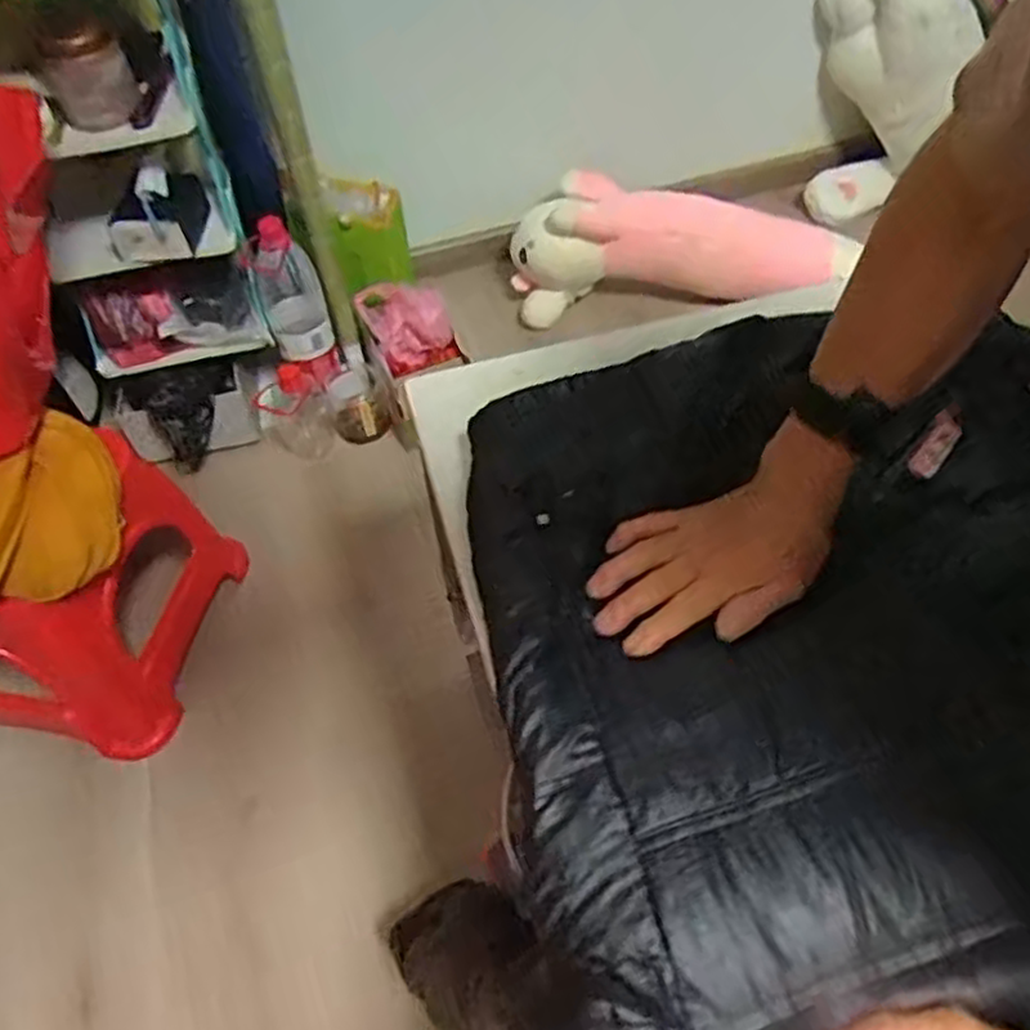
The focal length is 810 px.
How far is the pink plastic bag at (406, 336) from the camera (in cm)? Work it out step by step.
Opposite edges: (383, 283), (413, 374)
Physical size ≈ 15.0 cm
Size in the image = √((413 − 383)² + (374 − 283)²) = 96 px
Distance = focal length × physical size ÷ size in the image = 810 × 15.0 ÷ 96 = 126.6 cm
